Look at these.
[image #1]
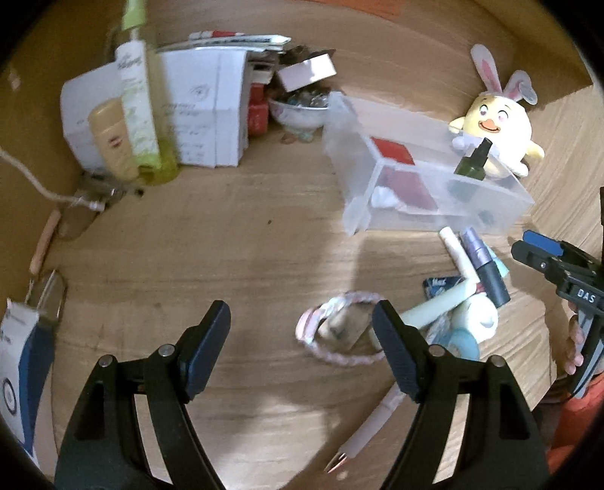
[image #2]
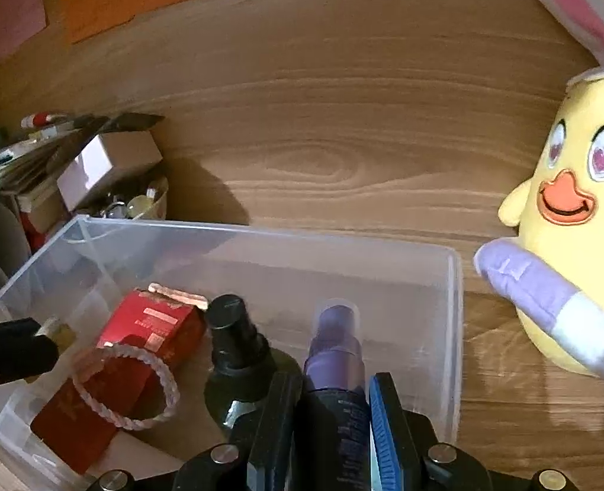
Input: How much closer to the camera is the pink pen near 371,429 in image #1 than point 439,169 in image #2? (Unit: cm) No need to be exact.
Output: 17 cm.
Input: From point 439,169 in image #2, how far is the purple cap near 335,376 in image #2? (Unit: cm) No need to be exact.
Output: Around 21 cm.
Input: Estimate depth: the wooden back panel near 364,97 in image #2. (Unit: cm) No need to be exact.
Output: Around 25 cm.
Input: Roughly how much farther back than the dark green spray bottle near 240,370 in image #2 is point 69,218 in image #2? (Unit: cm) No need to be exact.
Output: Around 17 cm.
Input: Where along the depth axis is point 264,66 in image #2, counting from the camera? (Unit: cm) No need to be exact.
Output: Around 26 cm.
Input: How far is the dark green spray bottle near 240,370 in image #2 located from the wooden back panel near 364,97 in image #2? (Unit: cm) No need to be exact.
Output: Around 21 cm.
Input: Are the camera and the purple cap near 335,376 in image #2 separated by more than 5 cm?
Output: Yes.
